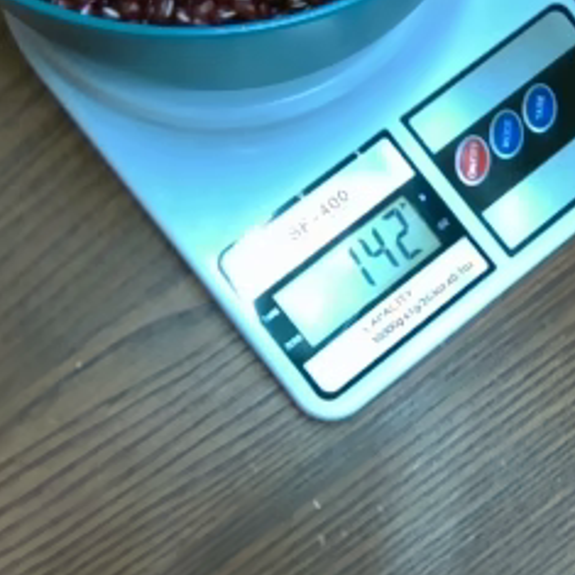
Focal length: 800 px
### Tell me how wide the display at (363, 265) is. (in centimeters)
Approximately 2.1 cm.

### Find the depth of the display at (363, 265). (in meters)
Around 0.244 m.

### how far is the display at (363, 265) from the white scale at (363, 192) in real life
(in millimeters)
23 mm or so.

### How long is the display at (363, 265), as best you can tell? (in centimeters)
About 5.1 cm, I think.

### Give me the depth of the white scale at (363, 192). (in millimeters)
Somewhere near 246 mm.

